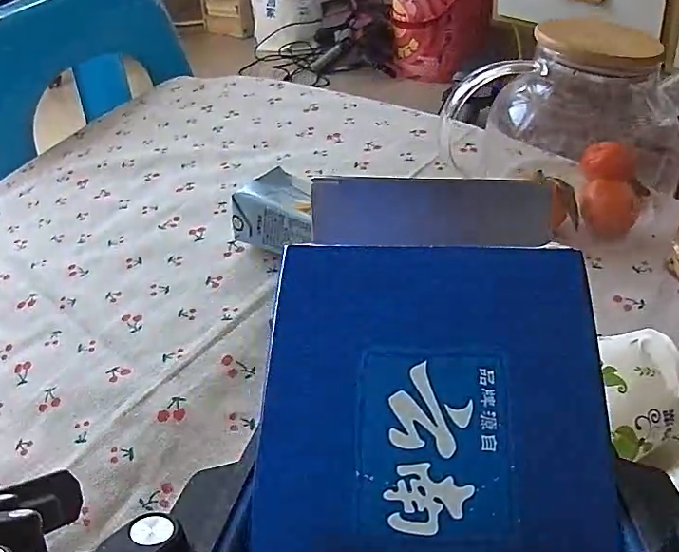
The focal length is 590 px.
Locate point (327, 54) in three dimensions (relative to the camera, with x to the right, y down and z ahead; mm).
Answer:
(-45, -577, 1466)

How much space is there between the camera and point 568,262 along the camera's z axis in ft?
0.352

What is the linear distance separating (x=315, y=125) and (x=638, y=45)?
0.926 feet

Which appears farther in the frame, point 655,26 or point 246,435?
point 655,26

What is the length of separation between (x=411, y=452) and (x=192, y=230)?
338 millimetres

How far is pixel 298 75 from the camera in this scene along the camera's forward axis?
1471mm

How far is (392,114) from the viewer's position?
50.5 cm

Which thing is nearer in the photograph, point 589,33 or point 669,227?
point 589,33

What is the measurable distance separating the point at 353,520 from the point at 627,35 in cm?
35.5

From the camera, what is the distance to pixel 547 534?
0.078 meters

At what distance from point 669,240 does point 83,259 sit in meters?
0.406

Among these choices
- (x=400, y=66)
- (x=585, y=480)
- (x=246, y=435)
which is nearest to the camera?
(x=585, y=480)

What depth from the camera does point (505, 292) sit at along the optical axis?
0.104m

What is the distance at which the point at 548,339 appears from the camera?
0.322 ft

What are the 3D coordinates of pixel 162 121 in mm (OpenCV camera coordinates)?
(-179, -151, 553)

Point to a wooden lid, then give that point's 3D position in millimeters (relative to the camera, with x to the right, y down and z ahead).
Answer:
(598,47), at (150, -137, 304)

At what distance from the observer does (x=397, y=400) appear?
0.306 ft

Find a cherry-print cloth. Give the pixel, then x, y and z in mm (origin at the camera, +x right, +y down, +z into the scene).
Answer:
(72, 318), at (-170, 26, 343)

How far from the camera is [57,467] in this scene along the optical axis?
0.848 ft
